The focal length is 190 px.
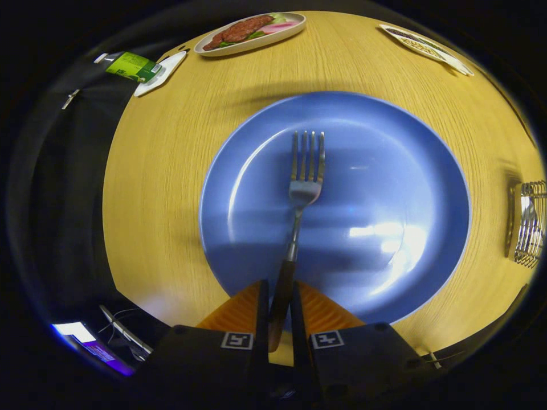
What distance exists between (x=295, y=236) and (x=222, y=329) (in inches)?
3.26

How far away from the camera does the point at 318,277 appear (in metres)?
0.13

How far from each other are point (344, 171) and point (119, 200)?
326mm

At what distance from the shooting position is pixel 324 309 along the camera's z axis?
0.09 meters

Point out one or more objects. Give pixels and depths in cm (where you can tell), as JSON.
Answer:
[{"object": "bench", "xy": [160, 171], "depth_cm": 19.7}, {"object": "fork", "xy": [303, 188], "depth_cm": 13.1}, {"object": "wire cutlery holder", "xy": [530, 222]}, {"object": "blue plate", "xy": [400, 171], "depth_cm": 11.2}]

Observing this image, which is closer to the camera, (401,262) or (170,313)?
(401,262)

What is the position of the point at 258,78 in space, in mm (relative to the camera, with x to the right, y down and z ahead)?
(-18, -165, 163)

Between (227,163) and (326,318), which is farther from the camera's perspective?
(227,163)

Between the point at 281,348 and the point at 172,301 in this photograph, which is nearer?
the point at 281,348

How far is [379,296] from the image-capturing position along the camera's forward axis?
0.11 metres

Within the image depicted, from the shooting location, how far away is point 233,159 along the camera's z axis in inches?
5.44

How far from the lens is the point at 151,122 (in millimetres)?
220

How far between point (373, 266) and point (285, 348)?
142 mm

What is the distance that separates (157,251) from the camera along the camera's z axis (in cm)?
19.6

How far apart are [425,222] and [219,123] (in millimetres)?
216

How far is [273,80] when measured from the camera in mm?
157

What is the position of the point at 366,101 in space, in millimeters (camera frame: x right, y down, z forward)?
(66, -88, 103)

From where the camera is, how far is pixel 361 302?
11.7 cm
